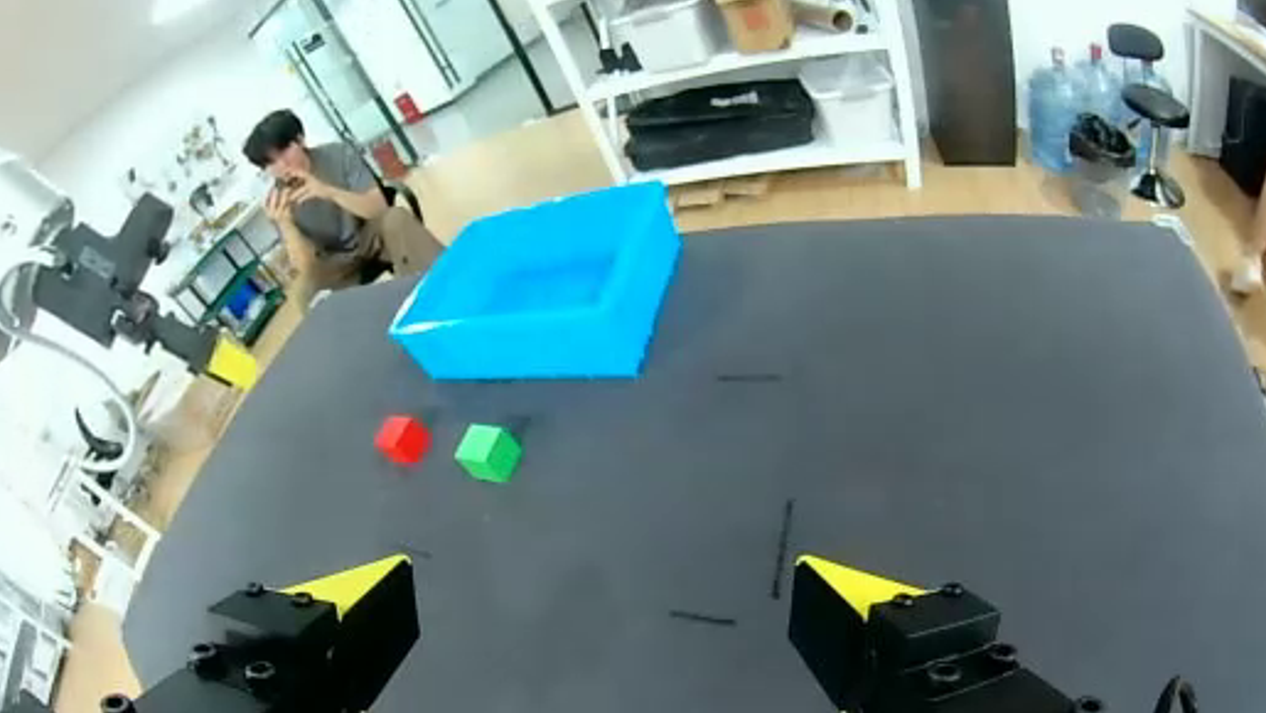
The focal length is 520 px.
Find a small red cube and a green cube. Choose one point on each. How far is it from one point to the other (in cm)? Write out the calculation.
Small red cube: pixel (406, 438), depth ≈ 41.1 cm
Green cube: pixel (487, 451), depth ≈ 35.6 cm
Offset across the image ≈ 8.6 cm
Depth offset = 41.1 - 35.6 = 5.5 cm
Straight-line distance = √(offset across the image² + depth offset²) = √(8.6² + 5.5²) = 10.2 cm
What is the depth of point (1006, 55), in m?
1.09
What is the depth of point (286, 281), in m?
3.60
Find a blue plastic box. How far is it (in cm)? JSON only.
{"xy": [546, 291], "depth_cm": 50.6}
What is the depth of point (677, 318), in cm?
41.4
